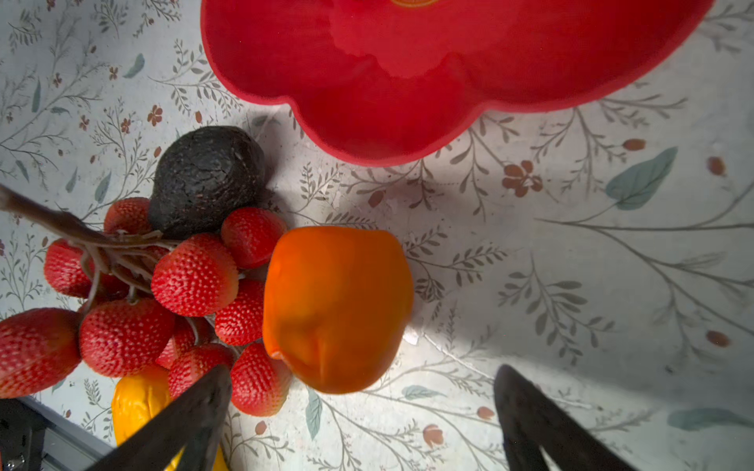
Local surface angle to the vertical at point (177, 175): 84°
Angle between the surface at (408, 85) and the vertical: 59°
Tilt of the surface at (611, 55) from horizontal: 47°
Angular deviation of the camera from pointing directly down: 14°
